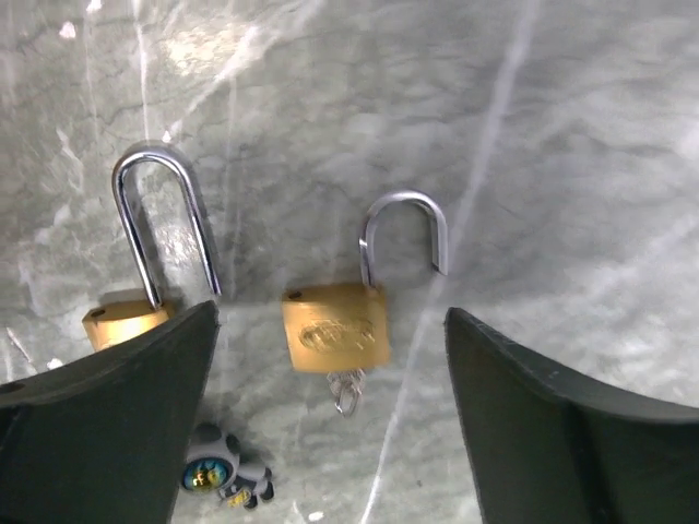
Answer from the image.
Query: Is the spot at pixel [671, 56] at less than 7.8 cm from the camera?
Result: no
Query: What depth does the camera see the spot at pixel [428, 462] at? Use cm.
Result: ~20.4 cm
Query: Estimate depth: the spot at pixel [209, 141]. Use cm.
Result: ~13.2 cm
